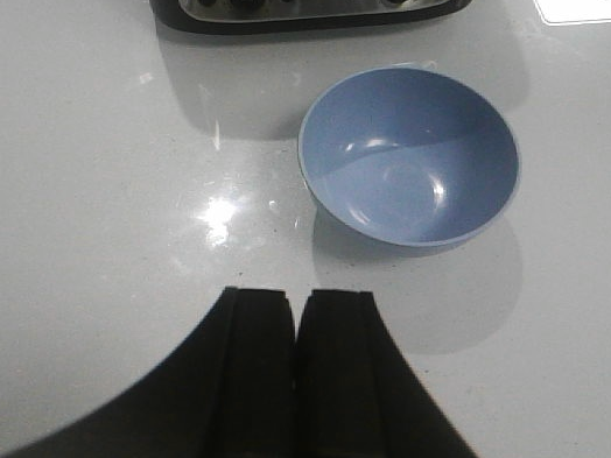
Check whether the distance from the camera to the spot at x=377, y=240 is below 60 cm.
Yes.

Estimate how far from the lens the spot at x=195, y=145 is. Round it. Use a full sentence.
Looking through the camera, the spot at x=195, y=145 is about 42 cm away.

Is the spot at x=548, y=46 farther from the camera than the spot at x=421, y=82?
Yes.

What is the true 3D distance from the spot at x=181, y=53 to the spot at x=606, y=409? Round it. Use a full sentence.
A string stretched from the spot at x=181, y=53 to the spot at x=606, y=409 would measure 39 cm.

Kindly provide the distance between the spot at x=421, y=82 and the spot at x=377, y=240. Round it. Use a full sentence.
Going straight from the spot at x=421, y=82 to the spot at x=377, y=240 covers 13 cm.

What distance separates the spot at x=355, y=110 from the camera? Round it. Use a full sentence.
The z-distance from the camera to the spot at x=355, y=110 is 39 cm.

